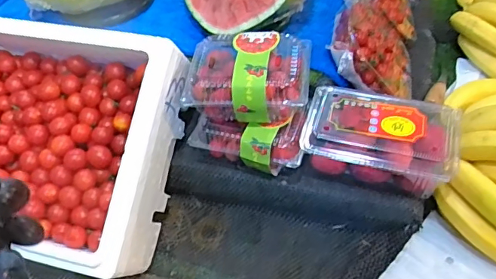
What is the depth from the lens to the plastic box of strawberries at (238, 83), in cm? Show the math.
Edge pixels: (186, 79), (309, 79)
Physical span across the line of sight ≈ 15.4 cm
Apparent span = 309 - 186 = 123 px
Focal length ≈ 480 px
Distance from the camera = focal length × physical span / apparent span = 480 × 15.4 / 123 = 60.1 cm
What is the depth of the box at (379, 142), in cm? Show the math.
Edge pixels: (306, 118), (459, 158)
Physical span across the line of sight ≈ 19.6 cm
Apparent span = √((459 - 306)² + (158 - 118)²) = 158 px
Distance from the camera = focal length × physical span / apparent span = 480 × 19.6 / 158 = 59.5 cm
